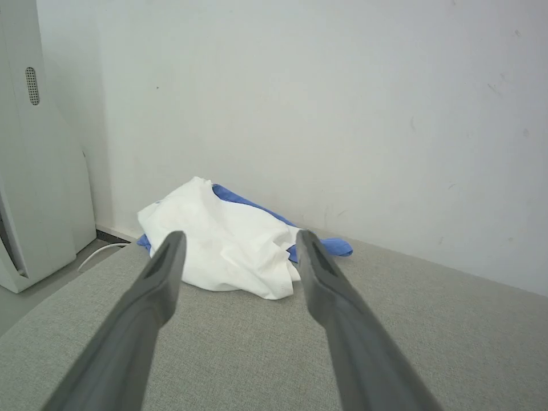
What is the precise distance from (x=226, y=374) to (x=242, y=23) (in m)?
0.678

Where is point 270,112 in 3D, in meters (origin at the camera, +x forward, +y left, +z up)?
(0.680, 0.010, 0.227)

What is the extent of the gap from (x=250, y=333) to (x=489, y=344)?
0.278 m

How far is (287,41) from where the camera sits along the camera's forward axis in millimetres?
611

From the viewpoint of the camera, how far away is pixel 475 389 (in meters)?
0.282

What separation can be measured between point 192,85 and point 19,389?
26.97 inches

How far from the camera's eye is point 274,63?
0.635 m

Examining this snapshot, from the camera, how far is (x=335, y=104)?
632 millimetres

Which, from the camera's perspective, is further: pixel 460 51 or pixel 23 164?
pixel 23 164

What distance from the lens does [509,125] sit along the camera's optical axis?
55.4 cm

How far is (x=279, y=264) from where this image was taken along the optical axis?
1.171 ft

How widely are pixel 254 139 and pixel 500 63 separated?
1.687 feet

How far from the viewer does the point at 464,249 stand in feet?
2.185

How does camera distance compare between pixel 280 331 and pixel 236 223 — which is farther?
pixel 236 223

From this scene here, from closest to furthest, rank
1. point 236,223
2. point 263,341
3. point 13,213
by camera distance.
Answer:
point 263,341
point 236,223
point 13,213

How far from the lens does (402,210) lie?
0.676 m

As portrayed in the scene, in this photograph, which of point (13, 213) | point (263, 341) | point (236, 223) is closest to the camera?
point (263, 341)

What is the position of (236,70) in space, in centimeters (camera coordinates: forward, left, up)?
(66.5, 9.2, 32.7)

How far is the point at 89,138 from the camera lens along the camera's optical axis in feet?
2.887

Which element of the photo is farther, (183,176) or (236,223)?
(183,176)

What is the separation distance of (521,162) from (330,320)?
2.279 feet

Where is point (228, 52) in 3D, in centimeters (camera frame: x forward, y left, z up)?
(65.4, 11.0, 36.7)

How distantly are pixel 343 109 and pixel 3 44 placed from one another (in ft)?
2.454
